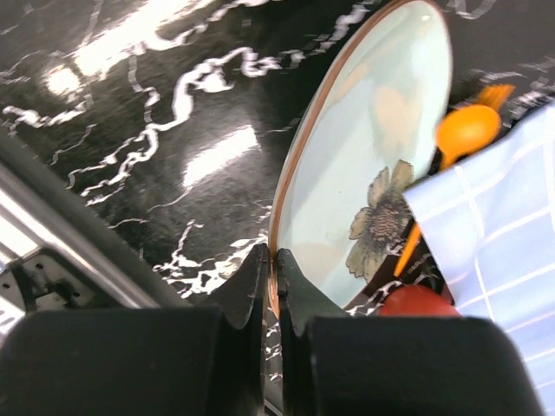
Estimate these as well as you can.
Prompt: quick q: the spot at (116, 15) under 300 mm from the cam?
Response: Yes

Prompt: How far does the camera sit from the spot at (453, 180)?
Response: The camera sees the spot at (453, 180) at a depth of 276 mm.

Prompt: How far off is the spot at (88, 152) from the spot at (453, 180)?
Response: Between the spot at (453, 180) and the spot at (88, 152), the distance is 287 mm.

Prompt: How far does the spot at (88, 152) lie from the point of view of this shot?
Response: The spot at (88, 152) is at a depth of 249 mm.

